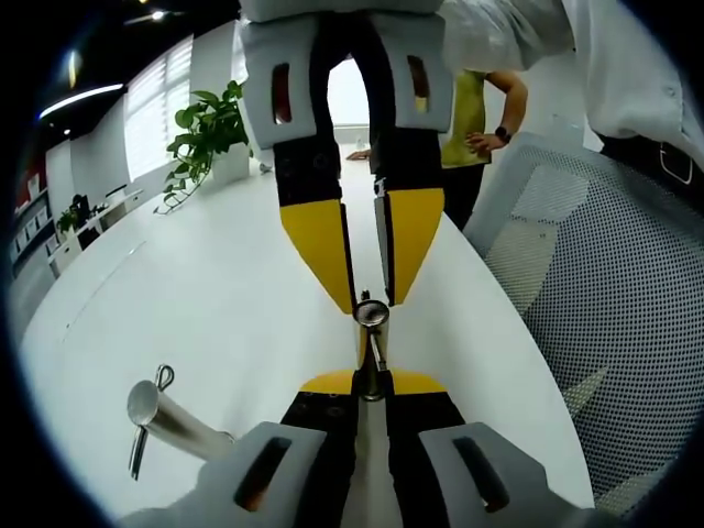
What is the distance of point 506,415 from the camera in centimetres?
9.5

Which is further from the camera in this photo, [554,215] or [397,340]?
[554,215]

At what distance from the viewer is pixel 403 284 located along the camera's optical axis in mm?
90

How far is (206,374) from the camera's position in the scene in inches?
4.50

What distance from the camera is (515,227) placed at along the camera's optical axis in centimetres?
22.0

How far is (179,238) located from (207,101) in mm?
531

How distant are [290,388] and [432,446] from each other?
3.67 inches

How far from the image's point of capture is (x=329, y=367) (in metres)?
0.129

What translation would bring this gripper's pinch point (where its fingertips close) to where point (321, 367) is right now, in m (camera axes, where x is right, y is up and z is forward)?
(-0.032, -0.002, 0.013)

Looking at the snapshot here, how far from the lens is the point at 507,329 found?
0.486 ft

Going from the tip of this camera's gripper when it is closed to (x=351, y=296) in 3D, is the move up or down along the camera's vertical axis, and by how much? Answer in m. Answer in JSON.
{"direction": "up", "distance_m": 0.047}

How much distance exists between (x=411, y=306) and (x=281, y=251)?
0.514ft

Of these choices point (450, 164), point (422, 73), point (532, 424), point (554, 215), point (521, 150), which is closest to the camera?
point (422, 73)

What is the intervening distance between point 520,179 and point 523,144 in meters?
0.048

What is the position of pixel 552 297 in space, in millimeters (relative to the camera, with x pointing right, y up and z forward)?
(200, -32, 194)

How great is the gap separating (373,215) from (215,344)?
26.2 centimetres

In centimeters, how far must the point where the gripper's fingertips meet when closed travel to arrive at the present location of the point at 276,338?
7.5

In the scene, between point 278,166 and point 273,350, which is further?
point 273,350

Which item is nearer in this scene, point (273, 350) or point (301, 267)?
point (273, 350)

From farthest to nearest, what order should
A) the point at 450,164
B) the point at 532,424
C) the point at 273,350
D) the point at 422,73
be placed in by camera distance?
the point at 450,164
the point at 273,350
the point at 532,424
the point at 422,73

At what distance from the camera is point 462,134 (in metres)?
0.611

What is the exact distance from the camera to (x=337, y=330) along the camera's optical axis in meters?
0.155

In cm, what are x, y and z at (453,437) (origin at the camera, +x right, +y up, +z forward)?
(2.5, -5.1, 5.3)

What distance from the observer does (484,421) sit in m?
0.094

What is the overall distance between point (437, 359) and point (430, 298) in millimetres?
57

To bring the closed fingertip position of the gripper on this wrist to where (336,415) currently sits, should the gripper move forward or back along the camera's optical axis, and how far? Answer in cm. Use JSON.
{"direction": "back", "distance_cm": 4.9}

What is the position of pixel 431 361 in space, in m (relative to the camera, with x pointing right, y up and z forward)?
(0.038, -0.058, 0.132)
